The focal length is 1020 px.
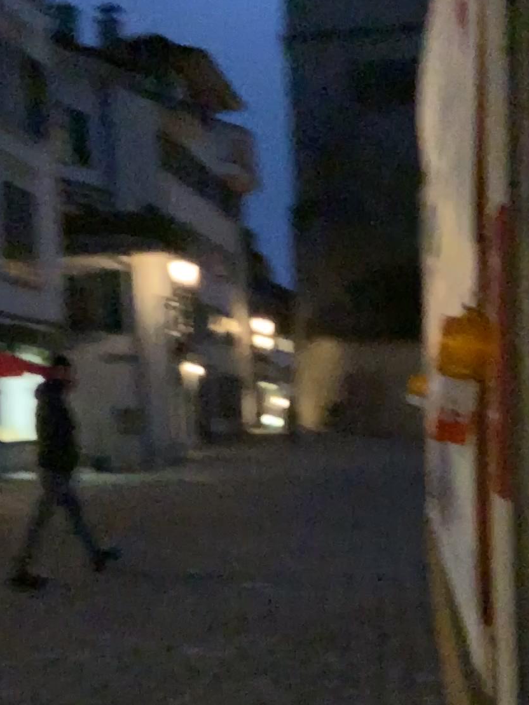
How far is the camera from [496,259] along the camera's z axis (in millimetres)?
1731

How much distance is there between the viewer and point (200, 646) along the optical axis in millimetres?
4892

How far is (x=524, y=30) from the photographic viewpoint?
1.72 meters

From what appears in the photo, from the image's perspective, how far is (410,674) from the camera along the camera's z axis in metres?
4.07
